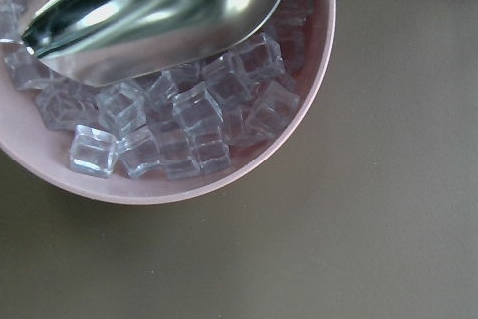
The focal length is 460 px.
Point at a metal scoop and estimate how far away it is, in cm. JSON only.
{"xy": [98, 32], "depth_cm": 24.3}
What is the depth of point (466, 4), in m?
0.329
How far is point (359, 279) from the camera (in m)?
0.336
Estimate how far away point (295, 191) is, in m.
0.333
